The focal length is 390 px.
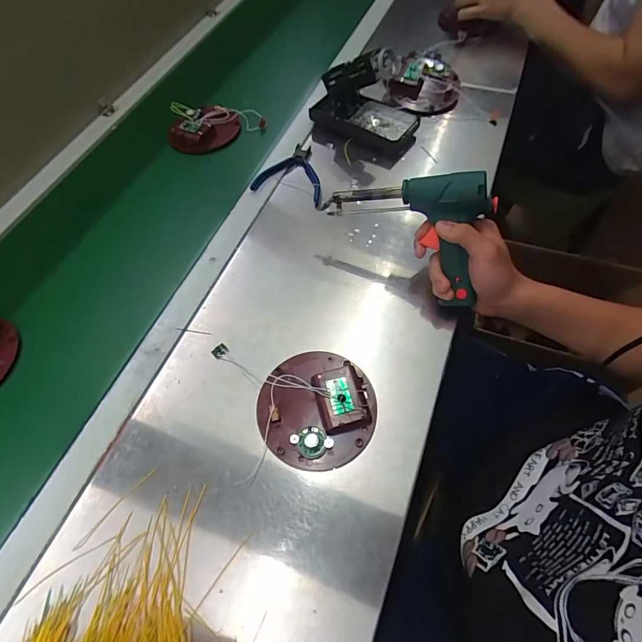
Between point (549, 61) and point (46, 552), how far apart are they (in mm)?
1031

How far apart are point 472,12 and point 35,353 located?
111.1 cm

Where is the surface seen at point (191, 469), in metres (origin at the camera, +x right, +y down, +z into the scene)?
(-0.128, 0.147, 0.386)

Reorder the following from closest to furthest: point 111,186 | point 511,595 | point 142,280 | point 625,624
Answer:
point 625,624, point 511,595, point 111,186, point 142,280

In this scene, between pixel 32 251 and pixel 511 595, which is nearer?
pixel 511 595

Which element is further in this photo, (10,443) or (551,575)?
(10,443)

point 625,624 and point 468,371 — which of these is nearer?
point 625,624

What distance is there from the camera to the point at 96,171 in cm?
67.5

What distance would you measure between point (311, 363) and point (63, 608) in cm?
30.6

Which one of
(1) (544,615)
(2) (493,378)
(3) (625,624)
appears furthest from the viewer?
(2) (493,378)

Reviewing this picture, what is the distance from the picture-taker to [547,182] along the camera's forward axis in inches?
36.02

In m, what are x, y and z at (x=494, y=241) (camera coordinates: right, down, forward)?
(0.182, -0.084, 0.407)

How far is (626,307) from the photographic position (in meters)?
0.397

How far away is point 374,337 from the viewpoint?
0.446 m

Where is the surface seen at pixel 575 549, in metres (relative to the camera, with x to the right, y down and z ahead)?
(0.200, 0.180, 0.306)

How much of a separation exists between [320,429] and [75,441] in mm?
259

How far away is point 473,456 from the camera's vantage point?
0.487m

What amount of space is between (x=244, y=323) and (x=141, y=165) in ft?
1.360

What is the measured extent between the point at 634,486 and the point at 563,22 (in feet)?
2.618

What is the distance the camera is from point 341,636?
0.316 metres

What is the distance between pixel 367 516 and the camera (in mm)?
359

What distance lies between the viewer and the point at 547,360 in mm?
600

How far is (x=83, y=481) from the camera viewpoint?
384mm
